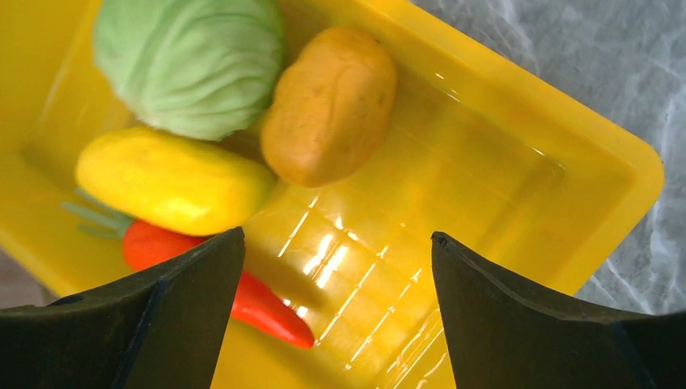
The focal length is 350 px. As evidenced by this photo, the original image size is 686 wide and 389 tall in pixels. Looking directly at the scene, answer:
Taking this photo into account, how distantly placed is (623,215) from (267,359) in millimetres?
219

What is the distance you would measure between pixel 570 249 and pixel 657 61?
4.85 inches

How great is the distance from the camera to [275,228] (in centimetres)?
24.6

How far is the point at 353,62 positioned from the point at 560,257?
134mm

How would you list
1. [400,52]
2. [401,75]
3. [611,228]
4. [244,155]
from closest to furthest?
[611,228] → [400,52] → [401,75] → [244,155]

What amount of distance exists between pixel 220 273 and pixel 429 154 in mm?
145

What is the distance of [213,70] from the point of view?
16.5 centimetres

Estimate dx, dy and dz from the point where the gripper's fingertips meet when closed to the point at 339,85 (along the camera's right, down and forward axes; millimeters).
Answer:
(1, -71, 21)

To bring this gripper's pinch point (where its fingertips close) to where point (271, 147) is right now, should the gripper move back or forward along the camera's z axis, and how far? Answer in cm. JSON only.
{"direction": "forward", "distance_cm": 3.7}

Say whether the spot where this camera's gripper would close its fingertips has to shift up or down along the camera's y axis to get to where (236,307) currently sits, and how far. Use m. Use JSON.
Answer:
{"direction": "down", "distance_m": 0.052}

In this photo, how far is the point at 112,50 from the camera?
164mm

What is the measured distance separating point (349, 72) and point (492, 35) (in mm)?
98

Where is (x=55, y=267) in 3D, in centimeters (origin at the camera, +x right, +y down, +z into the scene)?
(-18.3, 4.7, 21.6)

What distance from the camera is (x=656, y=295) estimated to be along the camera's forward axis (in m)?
0.201

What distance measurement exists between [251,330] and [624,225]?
22.6 centimetres

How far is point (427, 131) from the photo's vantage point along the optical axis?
21.7 cm

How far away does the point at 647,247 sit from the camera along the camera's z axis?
20.0 centimetres

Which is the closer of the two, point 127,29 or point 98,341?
point 98,341

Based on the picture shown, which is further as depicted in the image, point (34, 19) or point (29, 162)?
point (29, 162)

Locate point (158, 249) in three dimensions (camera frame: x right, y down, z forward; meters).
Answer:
(-0.121, 0.036, 0.222)

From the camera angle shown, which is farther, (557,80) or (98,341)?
(557,80)

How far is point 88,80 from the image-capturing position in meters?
0.263

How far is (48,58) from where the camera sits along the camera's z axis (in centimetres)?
25.2

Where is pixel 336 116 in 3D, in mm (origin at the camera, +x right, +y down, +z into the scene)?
(-6, -37, 171)

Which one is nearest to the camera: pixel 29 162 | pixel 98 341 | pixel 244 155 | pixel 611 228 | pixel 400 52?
pixel 98 341

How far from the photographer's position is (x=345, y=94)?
0.558ft

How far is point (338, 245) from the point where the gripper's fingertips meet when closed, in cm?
9.1
